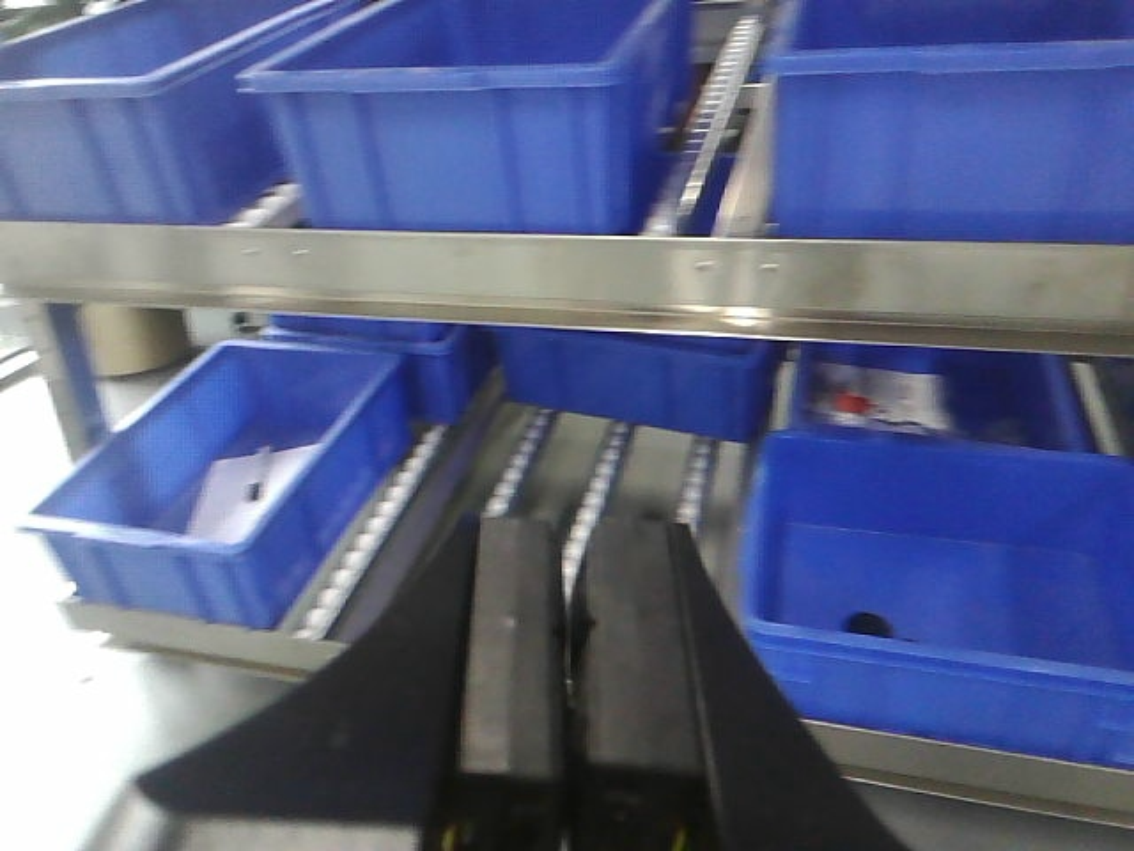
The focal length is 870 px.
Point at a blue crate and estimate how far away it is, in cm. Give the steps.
Location: (119, 566)
Opposite edges: (115, 606), (365, 355)
Size in pixels = √((365 - 115)² + (606 - 355)²) = 354 px
Physical size ≈ 46.6 cm
Distance = focal length × physical size / size in pixels = 870 × 46.6 / 354 = 114.5 cm
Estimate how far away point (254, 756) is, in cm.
6.5
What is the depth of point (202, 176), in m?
0.977
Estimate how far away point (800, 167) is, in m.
0.739
